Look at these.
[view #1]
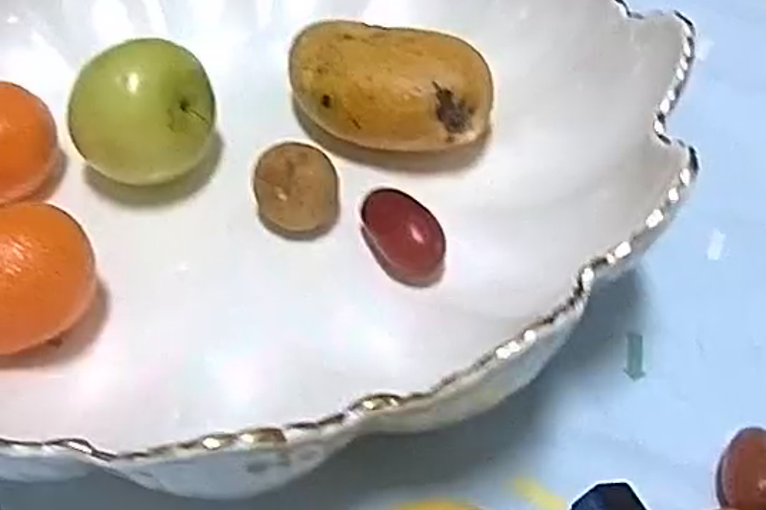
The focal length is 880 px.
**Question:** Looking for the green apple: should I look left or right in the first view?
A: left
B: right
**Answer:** A

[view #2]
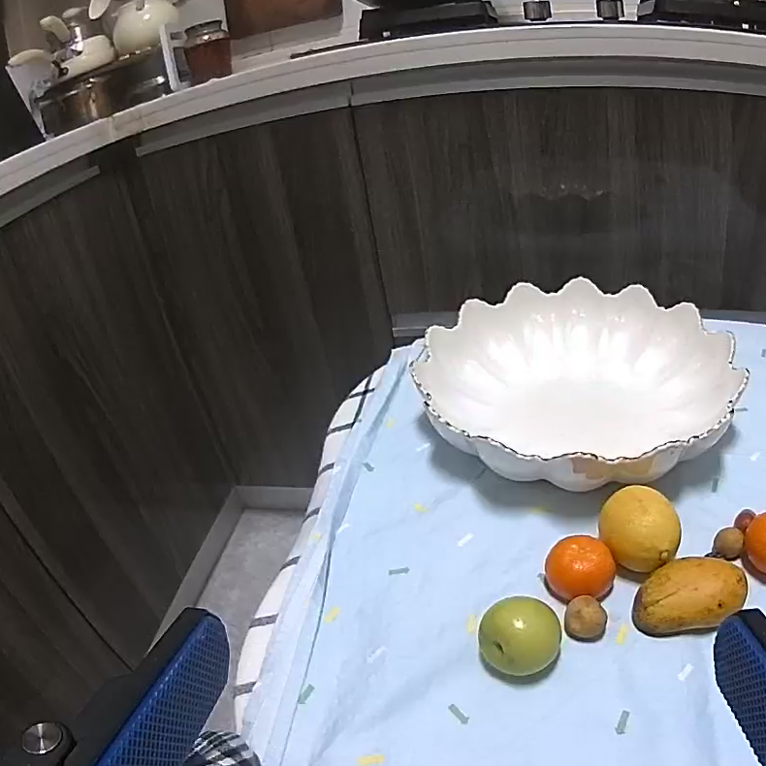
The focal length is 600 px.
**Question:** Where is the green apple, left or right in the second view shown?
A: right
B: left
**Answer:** A

